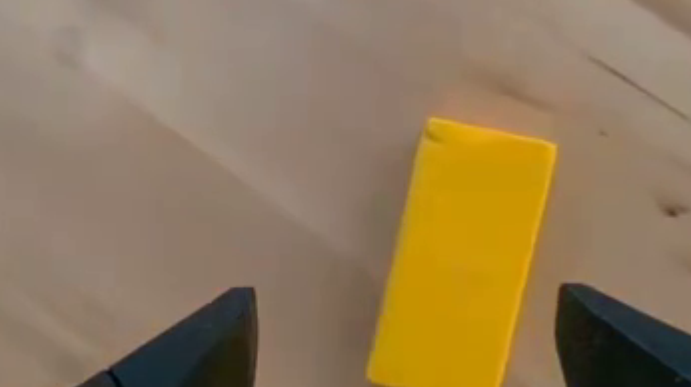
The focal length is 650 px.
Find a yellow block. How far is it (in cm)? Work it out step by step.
Position in the image: (484, 168)
Endpoints: (399, 249), (525, 278)
Apparent size = √((525 − 399)² + (278 − 249)²) = 129 px
Physical size ≈ 2.8 cm
Distance from the camera = focal length × physical size ÷ apparent size = 650 × 2.8 ÷ 129 = 14.1 cm
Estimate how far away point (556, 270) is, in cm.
15.5
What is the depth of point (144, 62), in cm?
16.8
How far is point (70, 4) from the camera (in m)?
0.17
